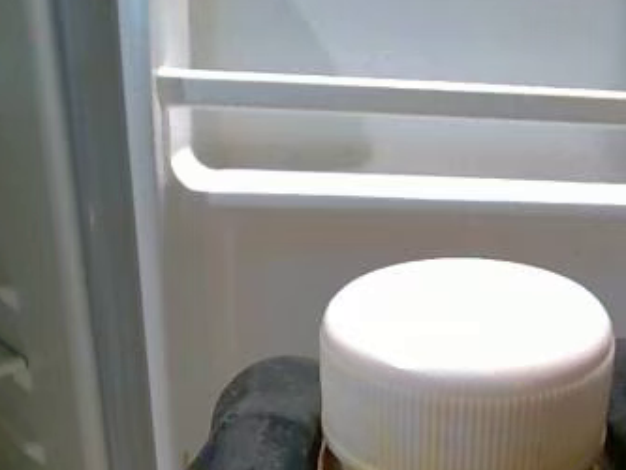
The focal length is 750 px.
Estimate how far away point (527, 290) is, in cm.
7.6
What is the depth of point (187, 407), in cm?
40.3
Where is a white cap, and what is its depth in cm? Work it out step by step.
Location: (467, 365)
Edges: (322, 381), (610, 381)
Size in pixels = 610 − 322 = 288 px
Physical size ≈ 2.6 cm
Depth = focal length × physical size / size in pixels = 750 × 2.6 / 288 = 6.8 cm
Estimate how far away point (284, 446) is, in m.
0.071
